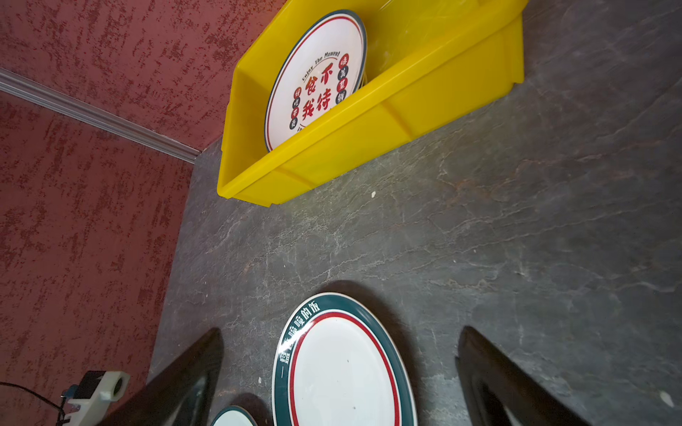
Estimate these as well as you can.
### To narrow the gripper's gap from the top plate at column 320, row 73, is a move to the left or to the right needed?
left

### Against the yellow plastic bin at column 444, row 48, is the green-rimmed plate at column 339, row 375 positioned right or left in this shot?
left

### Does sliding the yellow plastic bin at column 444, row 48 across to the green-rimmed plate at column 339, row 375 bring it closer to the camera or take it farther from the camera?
farther

